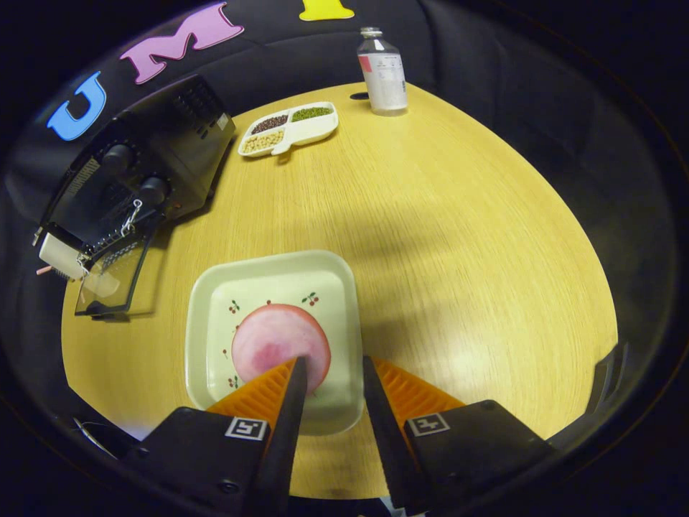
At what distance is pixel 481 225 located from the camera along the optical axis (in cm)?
17.9

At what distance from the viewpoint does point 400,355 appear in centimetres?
15.0

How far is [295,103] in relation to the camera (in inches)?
15.21

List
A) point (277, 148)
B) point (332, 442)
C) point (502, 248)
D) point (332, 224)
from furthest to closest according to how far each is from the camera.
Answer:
point (277, 148), point (332, 224), point (502, 248), point (332, 442)

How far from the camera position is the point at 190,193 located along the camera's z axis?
0.227m

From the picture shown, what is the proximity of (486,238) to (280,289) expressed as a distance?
0.183 metres

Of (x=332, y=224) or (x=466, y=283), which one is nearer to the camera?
(x=466, y=283)

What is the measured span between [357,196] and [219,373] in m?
0.233

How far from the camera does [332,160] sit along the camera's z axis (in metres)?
0.253

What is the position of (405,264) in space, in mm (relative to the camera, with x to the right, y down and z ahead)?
(47, 5, 179)

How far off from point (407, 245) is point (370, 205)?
0.057 meters

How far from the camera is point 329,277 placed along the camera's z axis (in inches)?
7.42

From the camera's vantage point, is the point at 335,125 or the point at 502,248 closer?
the point at 502,248

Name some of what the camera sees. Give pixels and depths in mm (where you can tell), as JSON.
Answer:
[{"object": "table", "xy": [473, 237], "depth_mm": 176}, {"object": "bottle", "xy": [382, 73]}]

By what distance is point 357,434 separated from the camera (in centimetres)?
12.7

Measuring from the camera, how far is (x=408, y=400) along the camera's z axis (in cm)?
8.7

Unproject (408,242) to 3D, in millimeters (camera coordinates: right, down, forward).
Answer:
(53, -15, 187)

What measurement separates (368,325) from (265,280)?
10.1 cm
